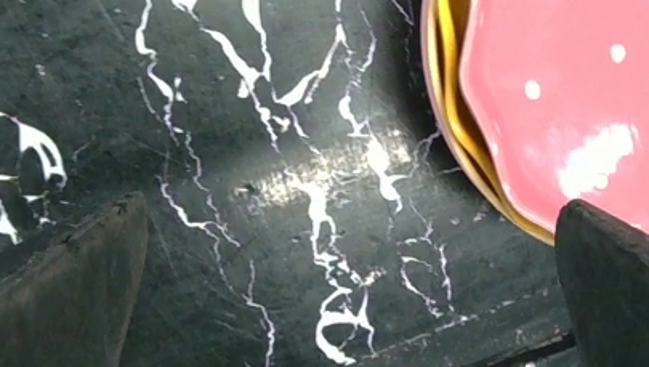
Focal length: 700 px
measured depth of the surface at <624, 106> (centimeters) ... 27.2
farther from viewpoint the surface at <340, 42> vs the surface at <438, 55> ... surface at <340, 42>
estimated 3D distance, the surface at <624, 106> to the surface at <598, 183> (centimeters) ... 3.3
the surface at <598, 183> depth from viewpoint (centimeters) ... 27.6
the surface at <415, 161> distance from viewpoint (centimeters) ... 31.4
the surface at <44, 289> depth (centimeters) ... 10.5
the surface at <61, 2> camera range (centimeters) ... 27.4
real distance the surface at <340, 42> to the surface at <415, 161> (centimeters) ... 6.4
